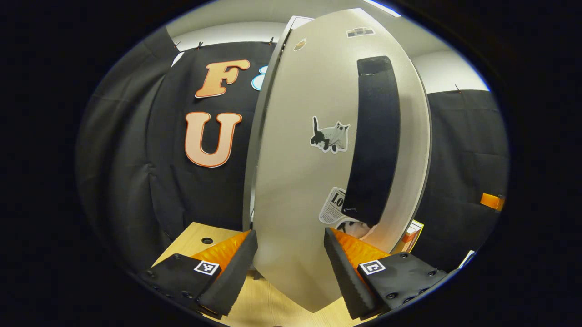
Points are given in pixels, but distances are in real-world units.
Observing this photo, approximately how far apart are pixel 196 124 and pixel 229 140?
22.1 centimetres

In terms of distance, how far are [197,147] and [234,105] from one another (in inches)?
12.31

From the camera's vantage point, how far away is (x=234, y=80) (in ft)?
2.064

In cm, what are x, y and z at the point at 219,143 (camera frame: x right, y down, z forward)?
(-35.2, -12.7, 65.8)

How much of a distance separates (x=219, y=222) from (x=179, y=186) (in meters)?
0.347

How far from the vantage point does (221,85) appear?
2.024ft

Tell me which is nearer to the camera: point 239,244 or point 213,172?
point 239,244

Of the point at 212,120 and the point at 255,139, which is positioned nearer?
the point at 255,139

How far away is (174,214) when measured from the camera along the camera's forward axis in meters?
0.663

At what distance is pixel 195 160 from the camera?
2.129 ft

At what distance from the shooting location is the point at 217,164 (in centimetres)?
67.4

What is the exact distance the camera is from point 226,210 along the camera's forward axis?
28.60 inches

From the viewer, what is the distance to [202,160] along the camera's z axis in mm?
655

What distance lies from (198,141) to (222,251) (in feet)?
2.371

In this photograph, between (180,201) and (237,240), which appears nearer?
(237,240)

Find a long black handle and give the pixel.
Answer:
[375, 141]

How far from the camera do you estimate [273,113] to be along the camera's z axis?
248 millimetres

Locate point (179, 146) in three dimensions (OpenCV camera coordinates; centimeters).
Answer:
(-60.5, -12.2, 62.4)
